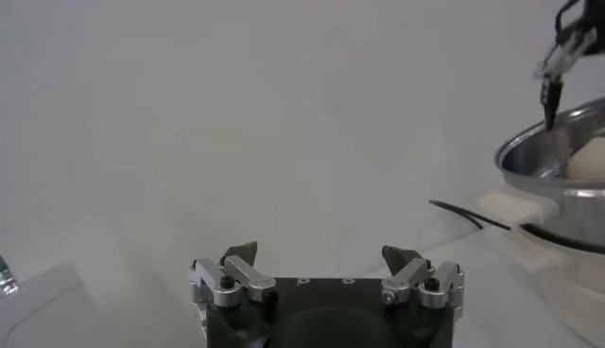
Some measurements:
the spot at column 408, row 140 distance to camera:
64.3 centimeters
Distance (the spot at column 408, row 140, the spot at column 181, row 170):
47.5 centimeters
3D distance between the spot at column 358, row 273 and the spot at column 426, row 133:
34.1 centimeters
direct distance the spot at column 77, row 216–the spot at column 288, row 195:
45.4 centimeters
